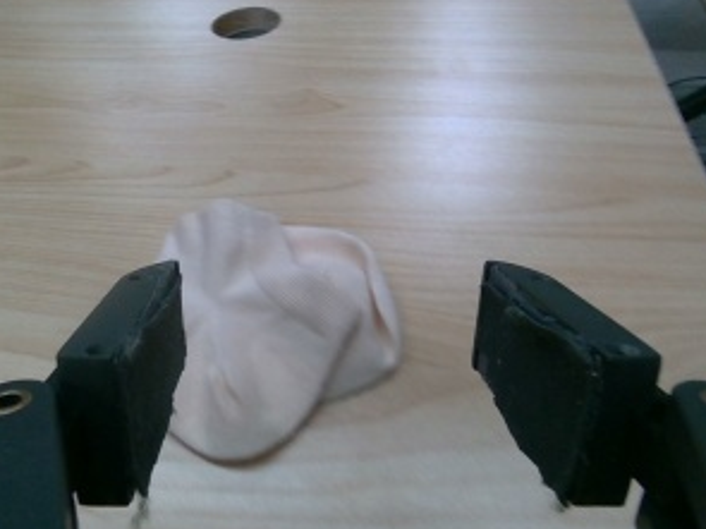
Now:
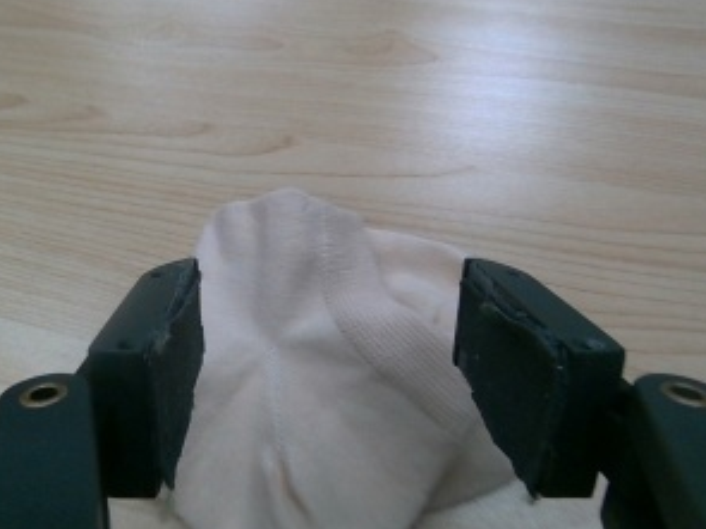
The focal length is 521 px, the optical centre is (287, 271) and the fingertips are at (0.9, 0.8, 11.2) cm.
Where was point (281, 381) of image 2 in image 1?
[221, 326]
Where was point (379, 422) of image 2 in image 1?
[288, 344]
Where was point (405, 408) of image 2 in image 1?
[306, 333]
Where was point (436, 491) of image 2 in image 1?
[328, 383]
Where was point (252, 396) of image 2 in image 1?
[201, 335]
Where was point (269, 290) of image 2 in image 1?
[210, 268]
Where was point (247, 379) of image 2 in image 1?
[197, 326]
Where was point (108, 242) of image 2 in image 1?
[98, 254]
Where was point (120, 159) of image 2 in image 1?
[103, 196]
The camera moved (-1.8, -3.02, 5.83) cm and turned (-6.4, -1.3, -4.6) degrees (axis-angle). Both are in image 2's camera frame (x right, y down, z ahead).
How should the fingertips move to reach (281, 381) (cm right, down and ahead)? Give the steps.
In image 1: (221, 326)
Lens distortion: small
Without the rotation = (221, 326) rotated by (6.4, 1.3, 4.6) degrees = (231, 263)
Shift in y = 263 − 381 = -118 px
Pixels from centre = 263 − 271 = -8 px
Depth = (focal length × move down − pixels from centre × move ahead) ÷ shift = (521 × (-3.02) − (-8) × 5.83) ÷ (-118) = (-1573.42 − (-46.64)) ÷ (-118) = -1526.78 ÷ (-118) = 12.9 cm
Right of the camera = (x − centre x) × depth ÷ focal length = (281 − 287) × 12.9 ÷ 521 = -0.1 cm
Down from the camera = (y − centre y) × depth ÷ focal length = (381 − 271) × 12.9 ÷ 521 = 2.7 cm
From the fingertips = (right, down, depth) − fingertips = (-0.1, 2.7, 12.9) − (0.9, 0.8, 11.2) = (-1.0, 1.9, 1.7) cm
Between the fingers? no
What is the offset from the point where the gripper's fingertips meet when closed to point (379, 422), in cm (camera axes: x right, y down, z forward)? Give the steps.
In image 1: (288, 344)
Lens distortion: small
Without the rotation = (288, 344) rotated by (6.4, 1.3, 4.6) degrees = (296, 286)
Shift in y = 286 − 422 = -136 px
Pixels from centre = 286 − 271 = 15 px
Depth = (focal length × move down − pixels from centre × move ahead) ÷ shift = (521 × (-3.02) − 15 × 5.83) ÷ (-136) = (-1573.42 − 87.45) ÷ (-136) = -1660.87 ÷ (-136) = 12.2 cm
Right of the camera = (x − centre x) × depth ÷ focal length = (379 − 287) × 12.2 ÷ 521 = 2.2 cm
Down from the camera = (y − centre y) × depth ÷ focal length = (422 − 271) × 12.2 ÷ 521 = 3.5 cm
From the fingertips = (right, down, depth) − fingertips = (2.2, 3.5, 12.2) − (0.9, 0.8, 11.2) = (1.3, 2.7, 1.0) cm
Between the fingers? no
